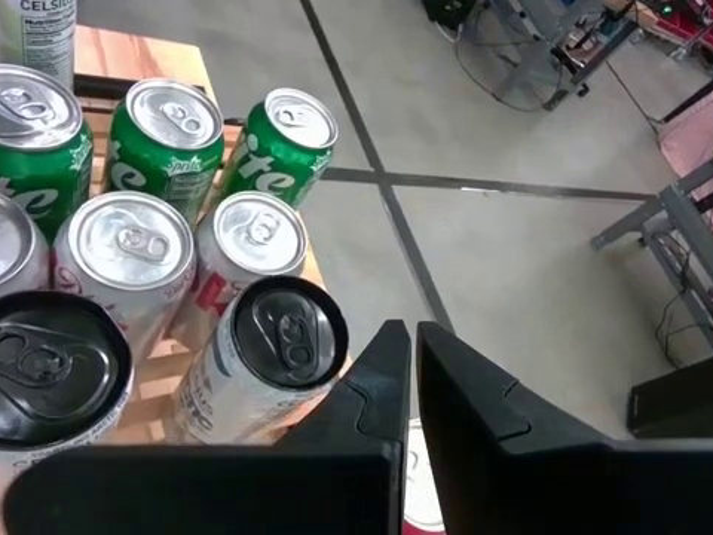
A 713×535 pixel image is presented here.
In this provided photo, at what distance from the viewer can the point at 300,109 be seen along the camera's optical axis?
34.1 cm

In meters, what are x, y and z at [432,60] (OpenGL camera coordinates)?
(0.461, 1.242, -2.855)

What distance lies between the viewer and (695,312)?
2.318 meters

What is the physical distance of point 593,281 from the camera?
2455 mm

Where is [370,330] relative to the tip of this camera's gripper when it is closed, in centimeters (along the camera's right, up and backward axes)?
(3.5, -19.7, -154.0)

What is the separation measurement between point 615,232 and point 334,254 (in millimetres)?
1696

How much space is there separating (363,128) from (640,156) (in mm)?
2644

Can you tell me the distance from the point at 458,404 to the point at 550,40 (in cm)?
330.5

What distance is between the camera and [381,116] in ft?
7.606

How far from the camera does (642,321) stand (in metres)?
2.474

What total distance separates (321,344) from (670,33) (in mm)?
6381

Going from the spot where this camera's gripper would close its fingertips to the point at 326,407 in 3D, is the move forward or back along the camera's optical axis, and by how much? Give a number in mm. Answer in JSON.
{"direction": "back", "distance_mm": 42}

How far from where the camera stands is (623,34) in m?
2.875

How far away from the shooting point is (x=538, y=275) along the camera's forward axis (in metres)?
2.261

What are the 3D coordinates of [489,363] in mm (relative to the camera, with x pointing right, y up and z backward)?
(23, -16, -81)

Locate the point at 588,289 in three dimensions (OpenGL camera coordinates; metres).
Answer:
(1.181, -0.109, -2.394)

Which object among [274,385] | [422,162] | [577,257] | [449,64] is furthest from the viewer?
[449,64]

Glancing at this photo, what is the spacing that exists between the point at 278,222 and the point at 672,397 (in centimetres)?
220.0

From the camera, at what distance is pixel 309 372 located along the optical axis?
20.6 centimetres

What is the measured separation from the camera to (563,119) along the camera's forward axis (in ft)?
10.878

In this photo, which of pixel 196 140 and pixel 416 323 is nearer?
pixel 196 140

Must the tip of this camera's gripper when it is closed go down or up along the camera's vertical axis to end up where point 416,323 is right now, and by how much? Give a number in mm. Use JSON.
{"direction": "down", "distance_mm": 186}

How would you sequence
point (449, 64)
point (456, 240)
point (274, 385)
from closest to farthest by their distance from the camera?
point (274, 385)
point (456, 240)
point (449, 64)

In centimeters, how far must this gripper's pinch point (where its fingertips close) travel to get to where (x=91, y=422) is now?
11.8

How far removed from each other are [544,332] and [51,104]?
82.78 inches

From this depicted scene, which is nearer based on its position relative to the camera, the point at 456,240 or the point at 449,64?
the point at 456,240

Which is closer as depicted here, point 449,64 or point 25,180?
point 25,180
